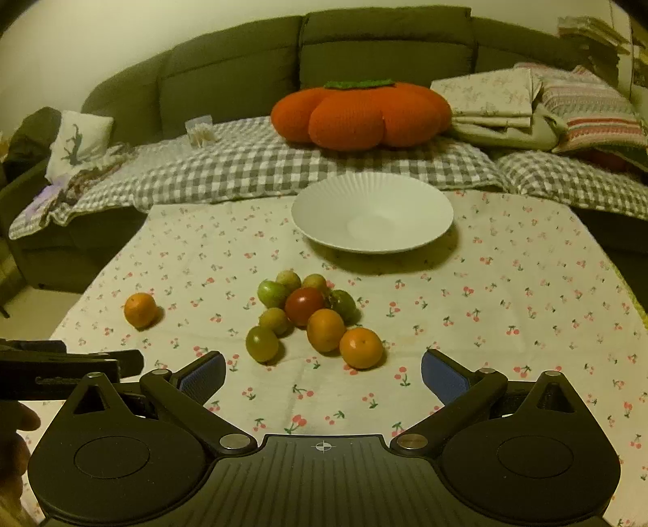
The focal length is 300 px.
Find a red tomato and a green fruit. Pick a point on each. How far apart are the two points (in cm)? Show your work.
Red tomato: at (304, 300), depth ≈ 28.0 cm
Green fruit: at (262, 343), depth ≈ 25.3 cm
Gap across the image ≈ 5.0 cm
Depth gap = 28.0 − 25.3 = 2.7 cm
Straight-line distance = √(gap across the image² + depth gap²) = √(5.0² + 2.7²) = 5.7 cm
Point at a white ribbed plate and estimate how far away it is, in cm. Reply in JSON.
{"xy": [379, 213], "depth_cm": 43.4}
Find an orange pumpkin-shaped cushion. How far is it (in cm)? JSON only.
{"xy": [392, 114], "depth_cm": 44.1}
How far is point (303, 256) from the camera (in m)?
0.372
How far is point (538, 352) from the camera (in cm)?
22.7
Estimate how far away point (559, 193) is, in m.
0.419
